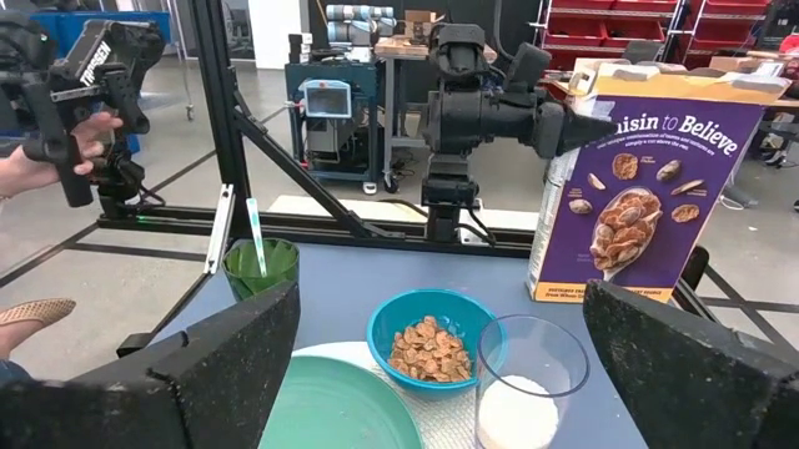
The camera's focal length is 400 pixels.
1. How far should the hand move laterally to line up with the teal-handled utensil? [inches]
left by 7.3 inches
2. If we only count the gripper's forward direction, how far is the teal-handled utensil from the fingertips? [inches]
~14.1 inches
